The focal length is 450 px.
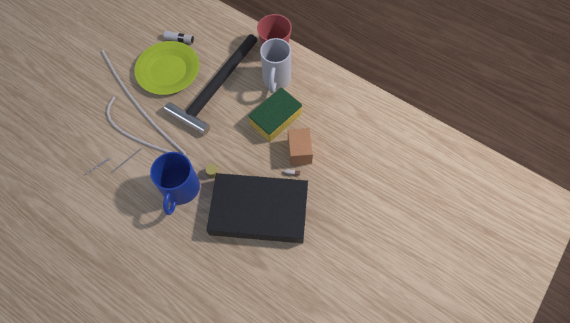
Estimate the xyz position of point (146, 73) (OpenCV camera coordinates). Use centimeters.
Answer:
(-32.7, -20.7, 106.2)

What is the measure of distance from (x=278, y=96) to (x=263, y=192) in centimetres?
22.6

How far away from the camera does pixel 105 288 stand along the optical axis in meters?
0.867

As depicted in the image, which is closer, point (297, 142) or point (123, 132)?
point (297, 142)

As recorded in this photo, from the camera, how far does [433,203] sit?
36.64 inches

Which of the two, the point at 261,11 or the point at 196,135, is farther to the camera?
the point at 261,11

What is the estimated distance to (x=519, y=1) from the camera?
2.072 metres

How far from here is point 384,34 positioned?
2001 mm

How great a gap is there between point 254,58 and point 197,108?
196 millimetres

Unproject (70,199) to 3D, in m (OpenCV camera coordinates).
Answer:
(-0.451, 0.080, 0.943)

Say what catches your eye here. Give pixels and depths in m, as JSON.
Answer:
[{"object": "box", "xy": [300, 146], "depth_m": 0.934}, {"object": "battery", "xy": [179, 37], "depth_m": 1.092}, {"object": "mug", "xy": [173, 176], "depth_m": 0.957}]

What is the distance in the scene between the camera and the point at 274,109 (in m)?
0.980

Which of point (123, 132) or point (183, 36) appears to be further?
point (183, 36)

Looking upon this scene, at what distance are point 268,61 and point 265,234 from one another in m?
0.365

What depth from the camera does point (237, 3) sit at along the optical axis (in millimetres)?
2087

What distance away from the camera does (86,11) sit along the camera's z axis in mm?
1154

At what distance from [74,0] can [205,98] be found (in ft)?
1.596

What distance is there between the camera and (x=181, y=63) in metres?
1.077
